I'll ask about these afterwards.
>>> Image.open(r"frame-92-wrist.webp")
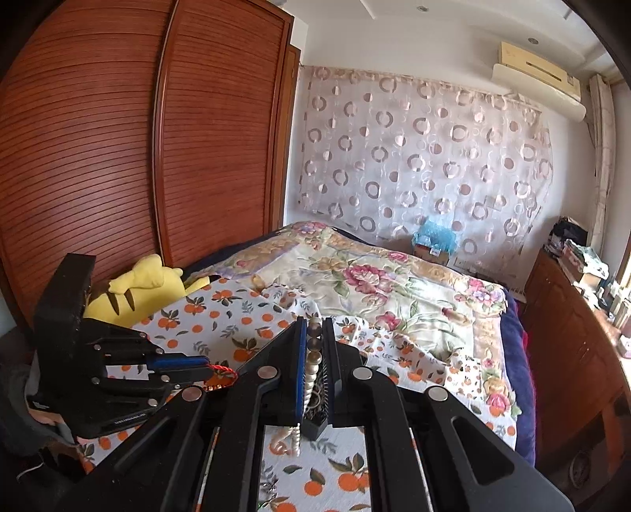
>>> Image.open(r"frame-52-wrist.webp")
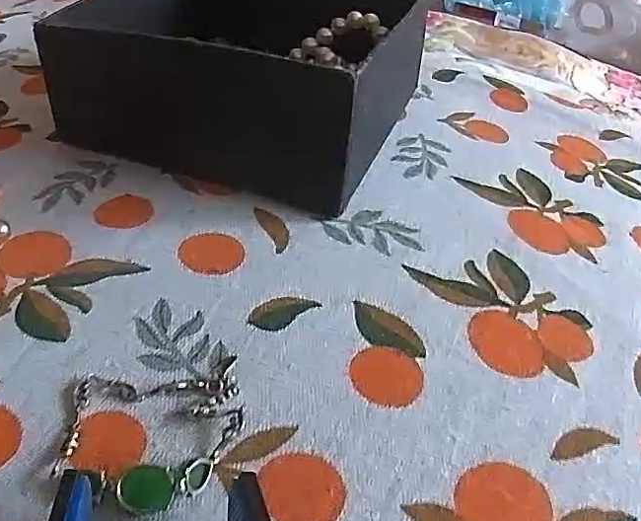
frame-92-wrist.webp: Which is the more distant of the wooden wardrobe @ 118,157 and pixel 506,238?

pixel 506,238

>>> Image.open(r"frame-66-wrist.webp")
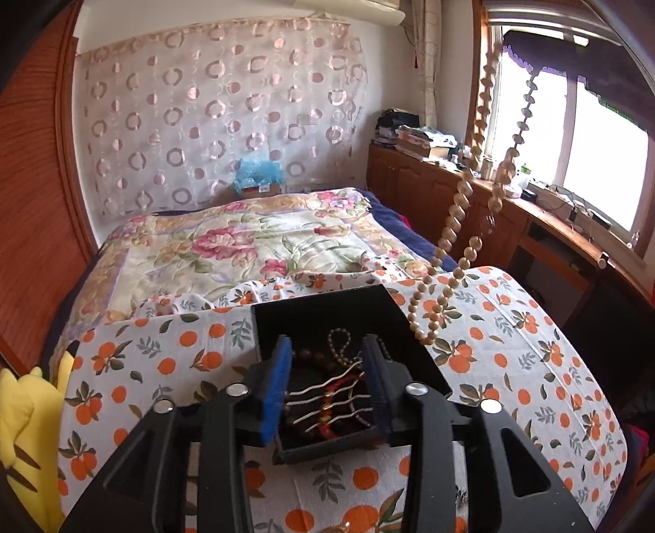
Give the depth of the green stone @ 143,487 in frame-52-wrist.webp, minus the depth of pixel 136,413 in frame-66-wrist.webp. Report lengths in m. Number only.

-0.03

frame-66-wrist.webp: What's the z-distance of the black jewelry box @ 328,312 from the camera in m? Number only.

0.24

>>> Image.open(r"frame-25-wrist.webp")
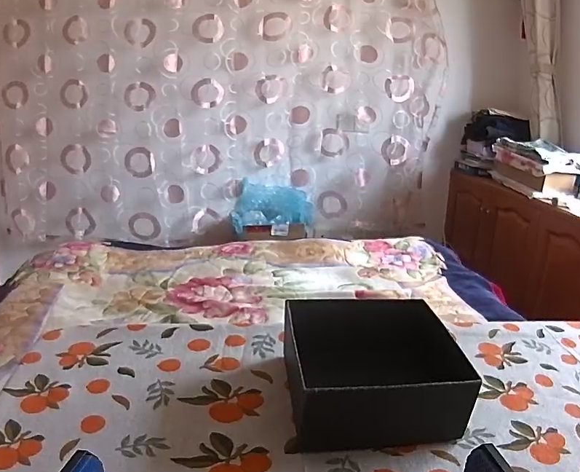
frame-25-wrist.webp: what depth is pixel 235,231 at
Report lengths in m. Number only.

2.07

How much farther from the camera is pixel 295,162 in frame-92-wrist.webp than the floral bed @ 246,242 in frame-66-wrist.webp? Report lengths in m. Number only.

1.28

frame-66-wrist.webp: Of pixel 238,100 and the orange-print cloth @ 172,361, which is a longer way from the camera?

pixel 238,100

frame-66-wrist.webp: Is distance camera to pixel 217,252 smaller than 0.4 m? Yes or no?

no

